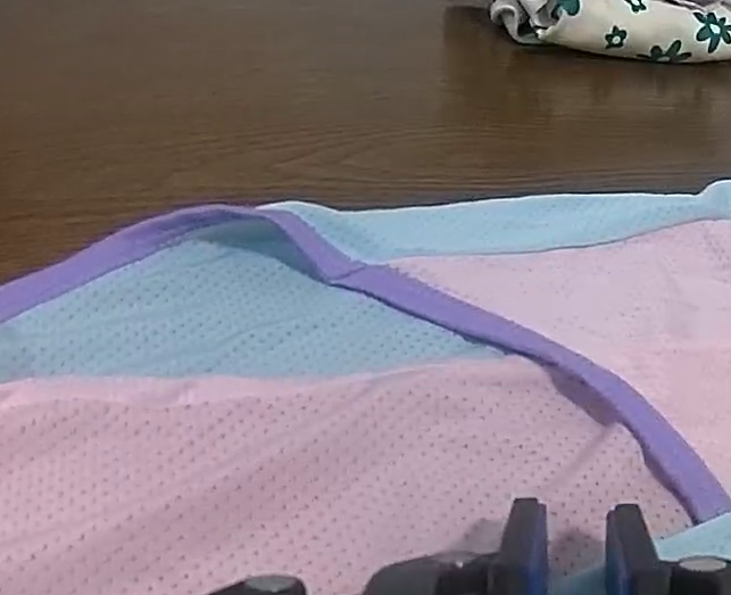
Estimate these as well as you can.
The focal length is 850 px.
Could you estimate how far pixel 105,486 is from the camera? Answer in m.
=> 0.173 metres
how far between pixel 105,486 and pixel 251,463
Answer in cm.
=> 3.3 centimetres
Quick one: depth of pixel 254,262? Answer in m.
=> 0.245 metres
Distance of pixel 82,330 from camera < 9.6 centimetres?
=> no
